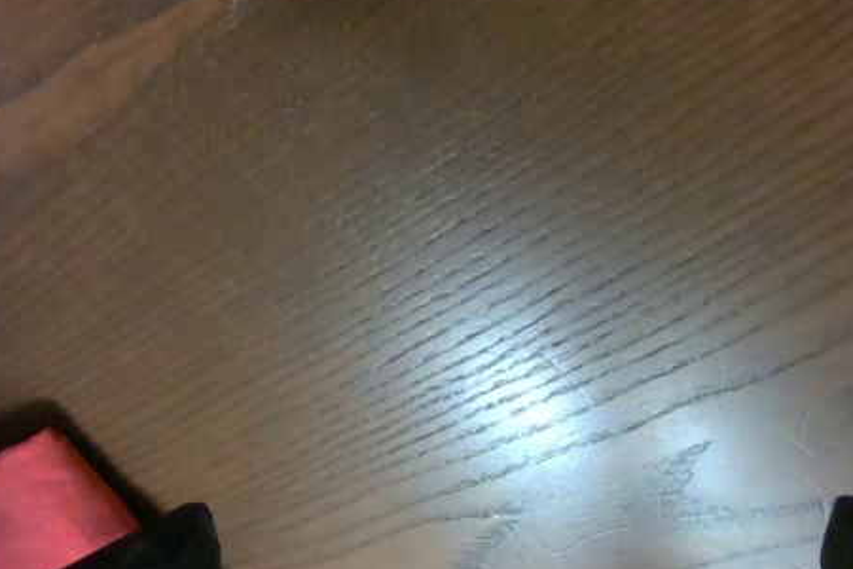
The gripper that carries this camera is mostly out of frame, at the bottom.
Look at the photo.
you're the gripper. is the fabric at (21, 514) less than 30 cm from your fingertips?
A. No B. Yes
B
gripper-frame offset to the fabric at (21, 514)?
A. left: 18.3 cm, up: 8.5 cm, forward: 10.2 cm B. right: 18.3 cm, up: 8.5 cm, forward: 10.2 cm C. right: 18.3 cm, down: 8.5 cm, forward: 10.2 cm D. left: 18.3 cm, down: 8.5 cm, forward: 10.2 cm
D
